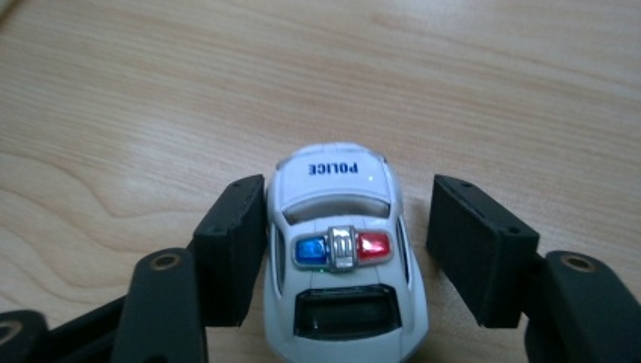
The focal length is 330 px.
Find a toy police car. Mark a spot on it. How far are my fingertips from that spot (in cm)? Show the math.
Where the fingertips would meet: pixel (345, 200), depth ≈ 11.2 cm
Toy police car: pixel (345, 306), depth ≈ 7.2 cm
Forward = object depth - fingertip depth = 7.2 - 11.2 = -4.0 cm
Right of the fingertips ≈ -0.3 cm
Down from the fingertips ≈ 2.1 cm
Distance = √(forward² + right² + down²) = √((-4.0)² + (-0.3)² + 2.1²) = 4.5 cm
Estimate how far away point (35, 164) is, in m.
0.122
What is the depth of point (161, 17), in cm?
14.5
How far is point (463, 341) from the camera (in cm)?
9.8
